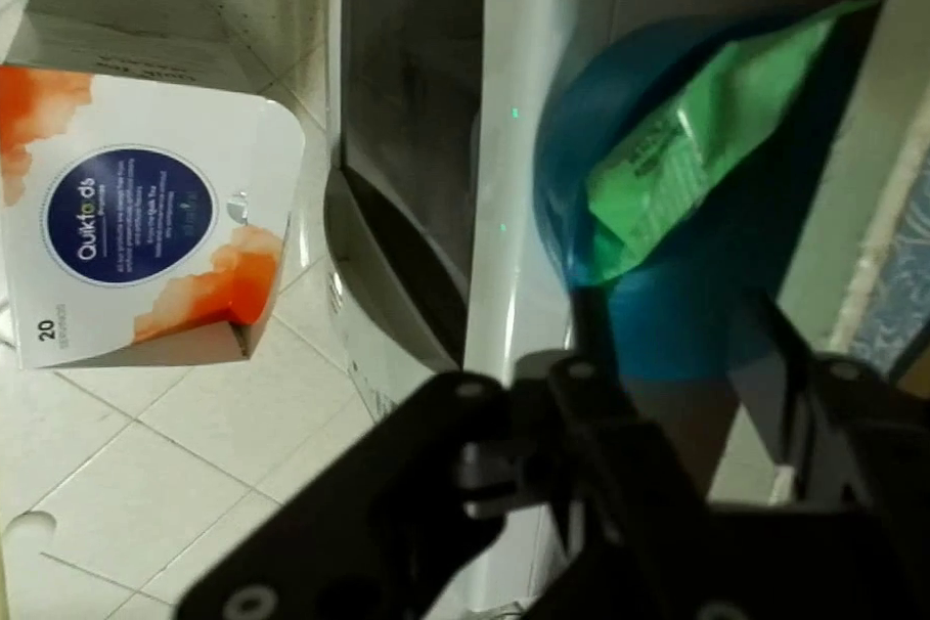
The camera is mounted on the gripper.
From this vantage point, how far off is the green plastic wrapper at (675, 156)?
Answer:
0.195 m
